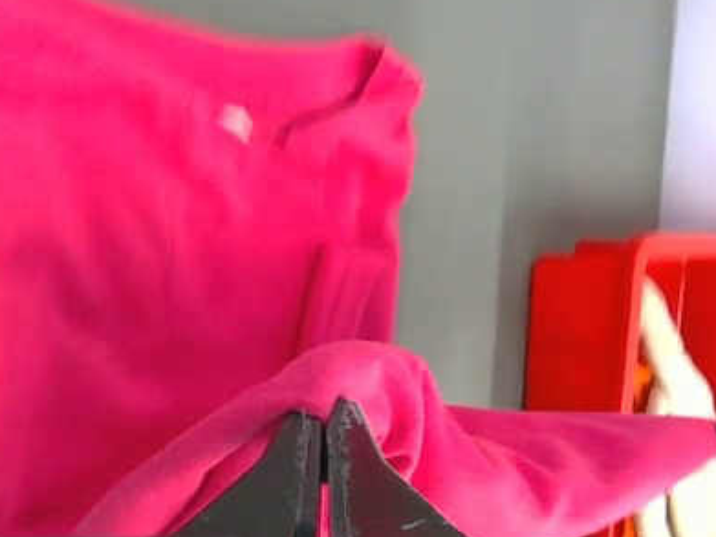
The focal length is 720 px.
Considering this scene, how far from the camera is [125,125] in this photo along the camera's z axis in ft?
0.83

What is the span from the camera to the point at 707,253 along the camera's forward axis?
0.50 metres

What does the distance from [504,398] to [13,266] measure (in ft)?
1.08

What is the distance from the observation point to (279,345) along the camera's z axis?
32.2cm

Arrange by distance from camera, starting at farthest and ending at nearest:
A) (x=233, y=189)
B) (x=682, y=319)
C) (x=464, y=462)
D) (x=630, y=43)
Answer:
(x=682, y=319)
(x=630, y=43)
(x=233, y=189)
(x=464, y=462)

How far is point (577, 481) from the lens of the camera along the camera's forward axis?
0.21 metres

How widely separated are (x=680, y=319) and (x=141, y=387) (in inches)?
21.78

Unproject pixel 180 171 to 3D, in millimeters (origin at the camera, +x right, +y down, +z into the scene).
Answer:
(-68, -37, 275)

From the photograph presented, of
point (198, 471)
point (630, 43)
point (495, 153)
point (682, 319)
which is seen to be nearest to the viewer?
point (198, 471)

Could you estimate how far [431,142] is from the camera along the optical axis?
0.40 meters

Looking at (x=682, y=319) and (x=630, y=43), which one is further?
(x=682, y=319)

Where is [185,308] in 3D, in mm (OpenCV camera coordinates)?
(-70, 16, 287)

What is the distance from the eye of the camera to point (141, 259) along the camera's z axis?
269 millimetres

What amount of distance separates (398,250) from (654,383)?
0.747 ft

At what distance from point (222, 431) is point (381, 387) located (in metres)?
0.04

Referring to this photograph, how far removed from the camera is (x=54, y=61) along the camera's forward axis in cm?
23.3

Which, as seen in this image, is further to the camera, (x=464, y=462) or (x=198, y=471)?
(x=464, y=462)

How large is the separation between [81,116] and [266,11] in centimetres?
10.5

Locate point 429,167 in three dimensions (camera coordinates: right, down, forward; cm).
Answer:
(3.8, -5.4, 39.7)

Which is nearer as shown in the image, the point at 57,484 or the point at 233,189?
the point at 57,484

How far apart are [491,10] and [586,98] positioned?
127mm

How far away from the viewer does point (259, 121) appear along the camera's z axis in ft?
0.99

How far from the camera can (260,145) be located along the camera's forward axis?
0.30m
